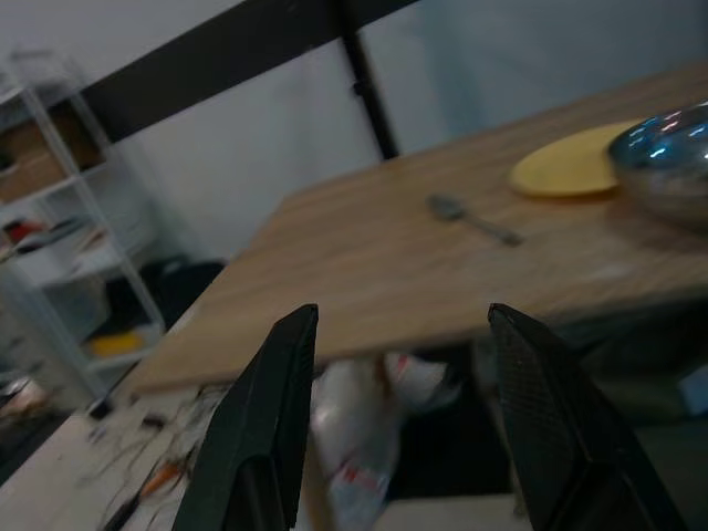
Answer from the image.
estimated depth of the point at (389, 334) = 38.0 centimeters
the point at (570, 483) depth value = 6.7 centimeters
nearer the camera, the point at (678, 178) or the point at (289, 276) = the point at (678, 178)
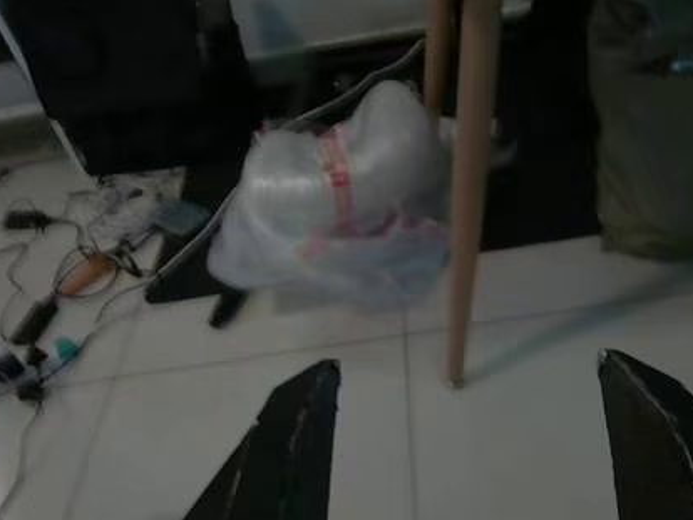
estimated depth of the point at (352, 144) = 121.1 centimeters
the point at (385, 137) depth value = 116.4 centimeters
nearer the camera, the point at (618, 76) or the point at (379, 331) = the point at (618, 76)
